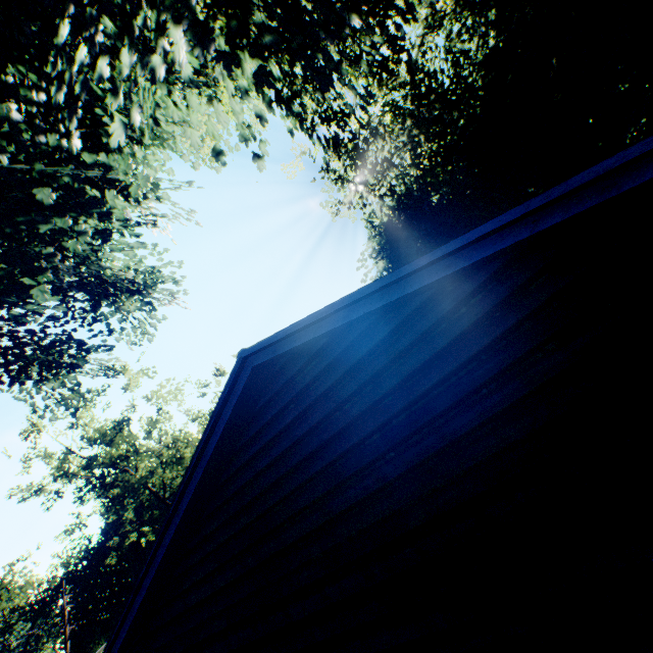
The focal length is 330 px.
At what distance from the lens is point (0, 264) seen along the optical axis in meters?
10.2

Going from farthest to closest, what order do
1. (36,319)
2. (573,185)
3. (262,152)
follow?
(36,319) > (262,152) > (573,185)

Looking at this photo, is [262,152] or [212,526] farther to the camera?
[262,152]

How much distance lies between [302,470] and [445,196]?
1885cm

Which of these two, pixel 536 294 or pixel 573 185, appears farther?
pixel 536 294

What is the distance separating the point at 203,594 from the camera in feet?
15.7

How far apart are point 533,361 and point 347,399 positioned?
1.83 metres

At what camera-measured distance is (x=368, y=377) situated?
349 cm

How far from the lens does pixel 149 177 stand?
1521 cm

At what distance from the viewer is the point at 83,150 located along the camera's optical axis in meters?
17.4

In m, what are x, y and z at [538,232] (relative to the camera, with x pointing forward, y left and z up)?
(2.22, -1.44, 0.64)

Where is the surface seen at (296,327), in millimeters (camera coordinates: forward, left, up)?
(3402, 314, -5)

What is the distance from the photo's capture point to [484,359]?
2.81 metres

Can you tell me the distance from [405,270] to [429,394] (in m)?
1.20

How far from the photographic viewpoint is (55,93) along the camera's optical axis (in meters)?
5.05

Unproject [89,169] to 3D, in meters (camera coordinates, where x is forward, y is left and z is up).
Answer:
(17.36, 12.61, 8.33)

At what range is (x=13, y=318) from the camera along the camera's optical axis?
17625 millimetres

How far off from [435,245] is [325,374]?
1432cm

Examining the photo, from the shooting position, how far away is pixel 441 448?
2941mm

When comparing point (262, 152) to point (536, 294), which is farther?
point (262, 152)

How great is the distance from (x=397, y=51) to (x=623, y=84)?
15497mm

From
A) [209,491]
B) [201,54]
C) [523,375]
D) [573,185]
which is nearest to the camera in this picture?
[573,185]

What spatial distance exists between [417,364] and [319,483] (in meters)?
1.80
